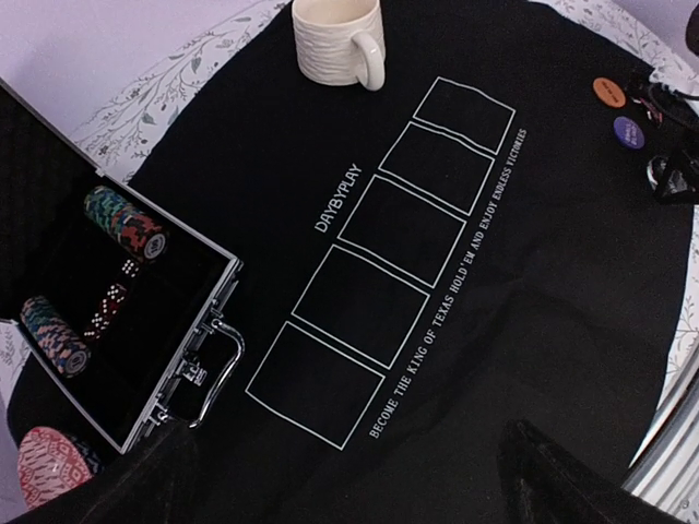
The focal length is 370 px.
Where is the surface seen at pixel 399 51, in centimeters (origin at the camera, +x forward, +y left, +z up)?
(39.2, -6.2, 24.3)

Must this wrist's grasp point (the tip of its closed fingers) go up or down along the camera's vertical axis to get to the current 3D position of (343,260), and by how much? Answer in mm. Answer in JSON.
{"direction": "up", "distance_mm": 49}

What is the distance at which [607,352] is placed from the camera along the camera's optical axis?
0.273 metres

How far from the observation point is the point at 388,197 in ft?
1.094

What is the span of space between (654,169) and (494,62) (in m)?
0.230

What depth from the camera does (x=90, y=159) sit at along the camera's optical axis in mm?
316

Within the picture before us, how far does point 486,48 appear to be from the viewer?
388 millimetres

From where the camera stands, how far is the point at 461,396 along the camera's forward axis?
27.6 cm

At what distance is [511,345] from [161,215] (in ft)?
1.087

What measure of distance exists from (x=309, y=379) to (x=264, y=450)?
72 millimetres

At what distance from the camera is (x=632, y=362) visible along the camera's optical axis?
26.6 cm

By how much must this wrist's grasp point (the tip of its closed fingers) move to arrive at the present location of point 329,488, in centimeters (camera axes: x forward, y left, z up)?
(16.7, 1.4, -13.4)

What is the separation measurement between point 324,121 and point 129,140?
0.802 ft

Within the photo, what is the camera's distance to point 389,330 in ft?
0.975

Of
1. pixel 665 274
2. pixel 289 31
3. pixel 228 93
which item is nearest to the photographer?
pixel 665 274

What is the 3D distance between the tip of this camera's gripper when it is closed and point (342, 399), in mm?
199

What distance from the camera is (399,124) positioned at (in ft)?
1.172

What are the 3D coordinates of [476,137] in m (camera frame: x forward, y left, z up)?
(0.348, -0.132, 0.122)

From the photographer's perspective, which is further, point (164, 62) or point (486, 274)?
point (164, 62)

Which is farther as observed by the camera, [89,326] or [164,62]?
[164,62]

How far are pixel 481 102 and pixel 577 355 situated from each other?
27.4 cm

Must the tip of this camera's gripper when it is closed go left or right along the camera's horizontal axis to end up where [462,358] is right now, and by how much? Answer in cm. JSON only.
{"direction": "right", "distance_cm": 9.4}

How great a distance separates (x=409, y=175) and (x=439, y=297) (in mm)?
118

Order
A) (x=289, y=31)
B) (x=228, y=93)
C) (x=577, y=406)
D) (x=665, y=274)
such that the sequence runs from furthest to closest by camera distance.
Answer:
(x=289, y=31) > (x=228, y=93) > (x=665, y=274) > (x=577, y=406)

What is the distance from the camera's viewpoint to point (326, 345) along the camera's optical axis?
0.297m

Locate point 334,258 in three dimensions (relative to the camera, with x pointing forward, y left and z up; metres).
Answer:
(0.319, 0.010, -0.001)

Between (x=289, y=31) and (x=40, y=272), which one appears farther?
(x=289, y=31)
